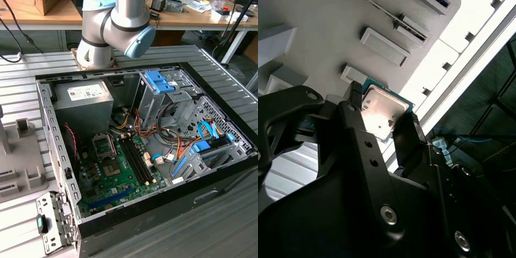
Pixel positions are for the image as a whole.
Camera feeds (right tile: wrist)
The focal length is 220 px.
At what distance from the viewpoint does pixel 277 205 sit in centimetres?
5.8

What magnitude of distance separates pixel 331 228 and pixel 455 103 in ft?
4.118

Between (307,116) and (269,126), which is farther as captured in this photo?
(307,116)

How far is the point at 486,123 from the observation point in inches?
50.42

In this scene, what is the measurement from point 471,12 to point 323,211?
0.262m

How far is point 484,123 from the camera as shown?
4.199 ft

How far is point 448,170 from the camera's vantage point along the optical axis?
117 mm

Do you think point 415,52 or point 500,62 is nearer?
point 415,52

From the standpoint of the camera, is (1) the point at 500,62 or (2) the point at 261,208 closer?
(2) the point at 261,208

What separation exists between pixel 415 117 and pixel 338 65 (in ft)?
0.472

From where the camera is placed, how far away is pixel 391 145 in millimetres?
329

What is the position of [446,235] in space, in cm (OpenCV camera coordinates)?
(1.8, 3.3, 7.0)

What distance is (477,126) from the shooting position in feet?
4.062

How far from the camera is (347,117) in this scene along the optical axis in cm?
10.2

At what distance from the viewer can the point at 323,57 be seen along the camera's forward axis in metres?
0.249

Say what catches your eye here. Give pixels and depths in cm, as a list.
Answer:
- grey holder tray (320, 40): 23.9 cm
- cpu (384, 114): 15.0 cm

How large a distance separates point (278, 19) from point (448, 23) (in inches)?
7.45

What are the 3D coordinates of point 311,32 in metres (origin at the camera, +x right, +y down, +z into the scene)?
(-0.084, -0.107, 0.234)
